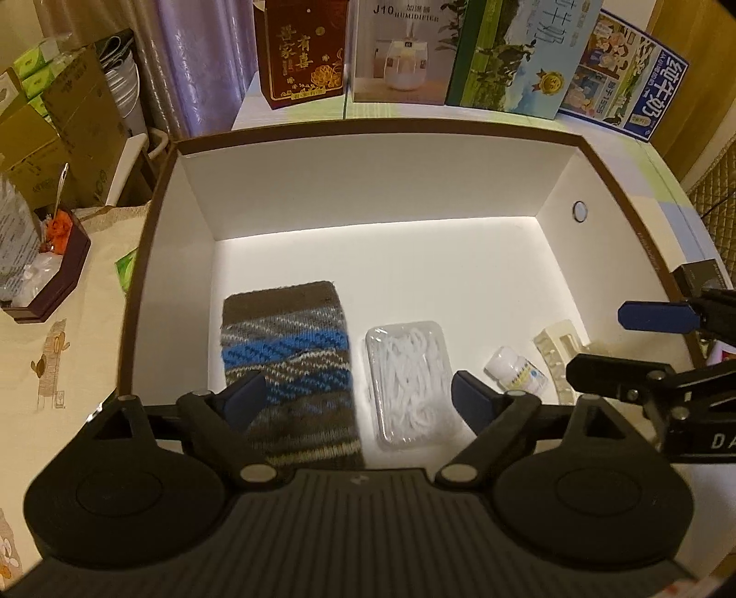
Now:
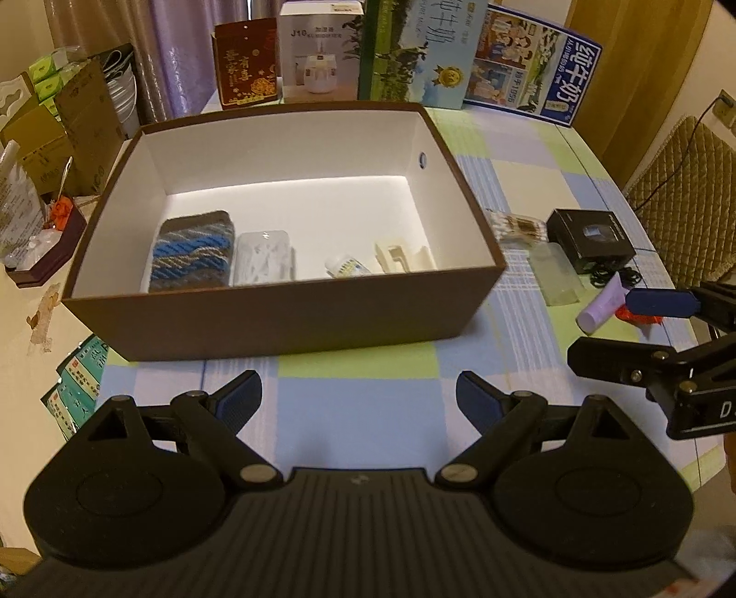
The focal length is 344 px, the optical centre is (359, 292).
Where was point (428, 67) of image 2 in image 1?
[530, 70]
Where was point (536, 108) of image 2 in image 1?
[621, 121]
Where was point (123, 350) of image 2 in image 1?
hidden
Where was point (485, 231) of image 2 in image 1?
[693, 346]
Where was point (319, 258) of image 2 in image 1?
[472, 354]
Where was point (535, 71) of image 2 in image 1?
[627, 83]
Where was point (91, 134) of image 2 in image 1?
[89, 134]
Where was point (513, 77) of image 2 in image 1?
[606, 87]
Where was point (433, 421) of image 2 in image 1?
hidden
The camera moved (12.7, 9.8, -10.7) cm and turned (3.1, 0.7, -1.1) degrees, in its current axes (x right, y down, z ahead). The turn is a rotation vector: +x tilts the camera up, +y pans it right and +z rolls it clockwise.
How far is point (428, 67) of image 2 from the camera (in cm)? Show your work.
In image 1: (530, 70)
Lens distortion: too large to triangulate
Depth ≈ 49.6 cm
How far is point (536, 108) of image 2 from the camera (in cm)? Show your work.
In image 1: (621, 121)
Lens distortion: too large to triangulate
Depth ≈ 58.0 cm
